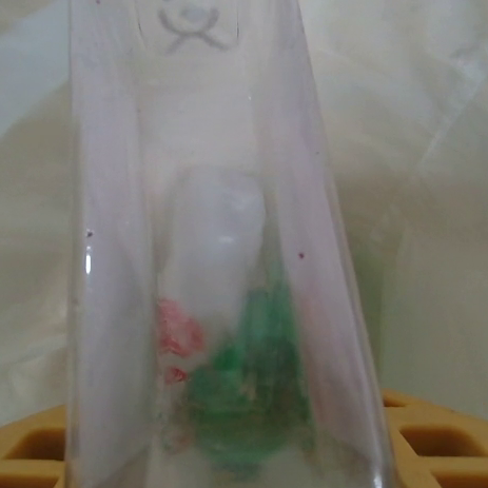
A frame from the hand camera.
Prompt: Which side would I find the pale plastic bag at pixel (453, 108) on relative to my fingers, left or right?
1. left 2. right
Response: 2. right

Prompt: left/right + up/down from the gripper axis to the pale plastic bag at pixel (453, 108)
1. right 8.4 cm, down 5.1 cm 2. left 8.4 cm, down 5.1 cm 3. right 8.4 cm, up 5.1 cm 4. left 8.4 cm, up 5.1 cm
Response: 3. right 8.4 cm, up 5.1 cm

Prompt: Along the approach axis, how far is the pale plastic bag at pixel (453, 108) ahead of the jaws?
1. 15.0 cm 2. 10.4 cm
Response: 2. 10.4 cm

